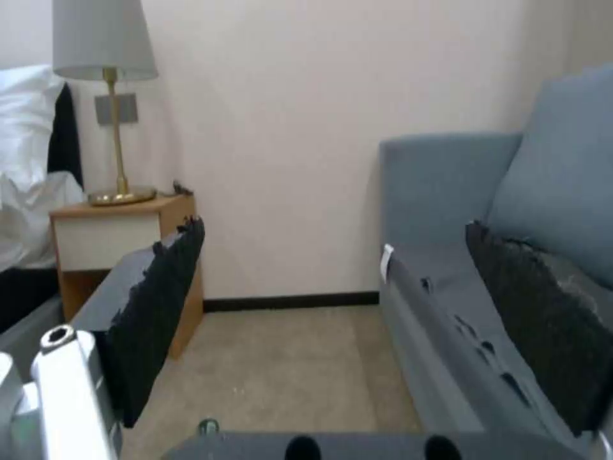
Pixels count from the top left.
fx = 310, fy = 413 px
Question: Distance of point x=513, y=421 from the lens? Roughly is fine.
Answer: 42 centimeters

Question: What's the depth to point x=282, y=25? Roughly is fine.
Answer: 130 centimeters

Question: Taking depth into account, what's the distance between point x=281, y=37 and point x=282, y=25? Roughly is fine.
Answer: 4 centimeters

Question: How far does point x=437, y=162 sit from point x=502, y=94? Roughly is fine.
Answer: 42 centimeters

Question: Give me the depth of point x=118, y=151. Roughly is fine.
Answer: 118 centimeters

